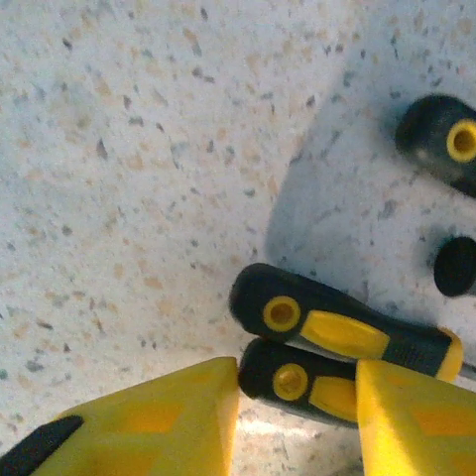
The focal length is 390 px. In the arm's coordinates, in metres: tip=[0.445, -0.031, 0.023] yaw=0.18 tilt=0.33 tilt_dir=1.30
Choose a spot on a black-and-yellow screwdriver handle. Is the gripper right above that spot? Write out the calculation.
Black-and-yellow screwdriver handle: pixel (301, 381)
Going straight down, the gripper lands at: (296, 379)
Gap right in the picture ~ 0.001 m
Gap up in the picture ~ 0.004 m
Picture right, in the arm's axes = (cos(yaw), sin(yaw)) = (cos(0.18), sin(0.18)) = (0.984, 0.179)
Picture up, in the arm's axes = (-sin(yaw), cos(yaw)) = (-0.179, 0.984)
Move = gap right * picture right + gap up * picture up = 0.001 * (0.984, 0.179) + 0.004 * (-0.179, 0.984) = (0.000, 0.004) m
Target = tip + move = (0.445, -0.031) + (0.000, 0.004) = (0.445, -0.027) m
Length of the move = sqrt(0.000**2 + 0.004**2) = 0.004 m
Lined up (within 0.02 m)? 0.004 < 0.02, so yes
